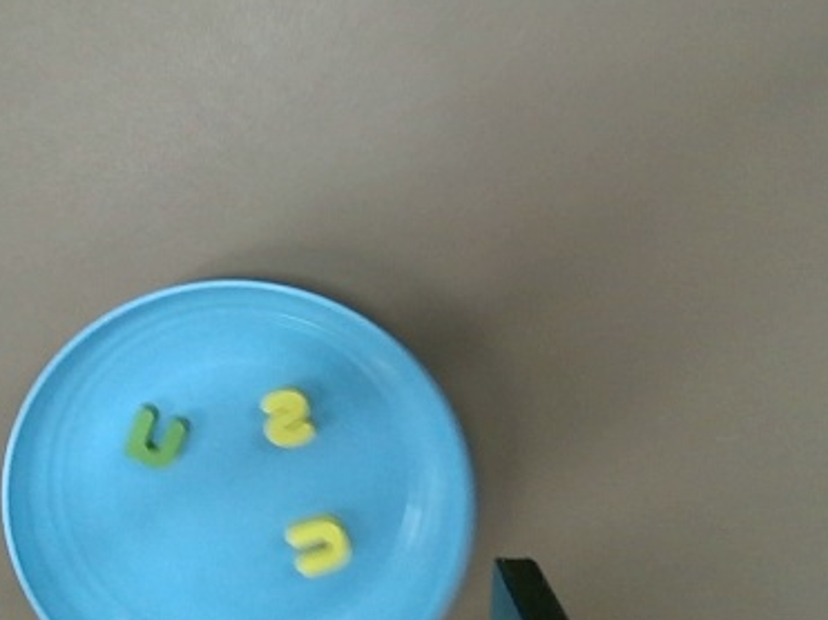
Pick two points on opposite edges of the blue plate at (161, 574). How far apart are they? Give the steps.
Physical span ≈ 19.9 cm
Edge pixels: (3, 501), (472, 501)
Apparent span = 472 - 3 = 469 px
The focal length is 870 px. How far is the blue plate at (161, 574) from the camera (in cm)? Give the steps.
Depth = focal length × physical span / apparent span = 870 × 19.9 / 469 = 36.9 cm
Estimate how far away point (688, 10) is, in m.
0.354
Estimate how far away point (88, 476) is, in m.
0.383
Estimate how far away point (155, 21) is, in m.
0.358
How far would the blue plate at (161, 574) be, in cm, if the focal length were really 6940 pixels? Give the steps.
Depth = focal length × physical span / apparent span = 6940 × 19.9 / 469 = 294.5 cm
